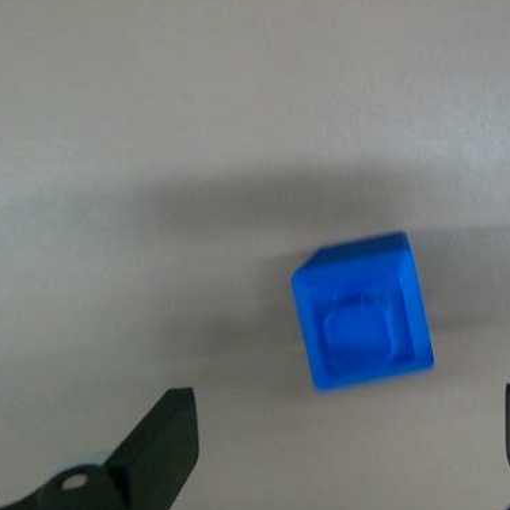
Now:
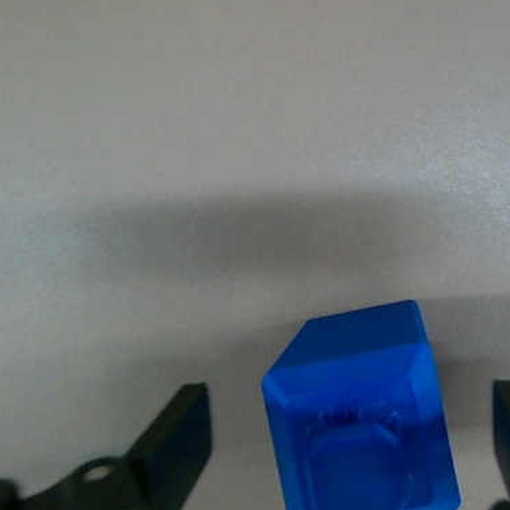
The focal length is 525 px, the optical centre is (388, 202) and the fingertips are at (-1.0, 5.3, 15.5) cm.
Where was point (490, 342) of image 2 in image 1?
[463, 263]
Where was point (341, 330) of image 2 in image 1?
[346, 251]
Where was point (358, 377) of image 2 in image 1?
[360, 275]
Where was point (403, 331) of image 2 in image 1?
[393, 247]
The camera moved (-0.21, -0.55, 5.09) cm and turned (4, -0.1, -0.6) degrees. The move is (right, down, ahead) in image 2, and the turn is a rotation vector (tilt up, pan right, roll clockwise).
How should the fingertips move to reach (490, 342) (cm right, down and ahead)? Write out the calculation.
Match in image 1: (463, 263)
Lens distortion: small
With the camera's turn undone = (463, 263) rotated by (-4, 0.1, 0.6) degrees = (464, 301)
Parallax in y = 301 - 342 = -41 px
Pixels from centre = 301 - 202 = 99 px
Depth = (focal length * move down - pixels from centre * move ahead) / parallax = (525 * (-0.55) - 99 * 5.09) / (-41) = (-288.75 - 503.91) / (-41) = -792.66 / (-41) = 19.3 cm
Right of the camera = (x - centre x) * depth / focal length = (490 - 388) * 19.3 / 525 = 3.7 cm
Down from the camera = (y - centre y) * depth / focal length = (342 - 202) * 19.3 / 525 = 5.1 cm
Offset = (right, down, depth) - fingertips = (3.7, 5.1, 19.3) - (-1.0, 5.3, 15.5) = (4.7, -0.2, 3.8) cm
Would closing now pinch that exact spot? no
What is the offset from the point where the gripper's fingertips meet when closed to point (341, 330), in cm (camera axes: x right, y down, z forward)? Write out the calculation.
Match in image 1: (346, 251)
Lens distortion: small
With the camera's turn undone = (346, 251) rotated by (-4, 0.1, 0.6) degrees = (346, 288)
Parallax in y = 288 - 330 = -42 px
Pixels from centre = 288 - 202 = 86 px
Depth = (focal length * move down - pixels from centre * move ahead) / parallax = (525 * (-0.55) - 86 * 5.09) / (-42) = (-288.75 - 437.74) / (-42) = -726.49 / (-42) = 17.3 cm
Right of the camera = (x - centre x) * depth / focal length = (341 - 388) * 17.3 / 525 = -1.5 cm
Down from the camera = (y - centre y) * depth / focal length = (330 - 202) * 17.3 / 525 = 4.2 cm
Offset = (right, down, depth) - fingertips = (-1.5, 4.2, 17.3) - (-1.0, 5.3, 15.5) = (-0.5, -1.1, 1.8) cm
Would closing now pinch that exact spot? no
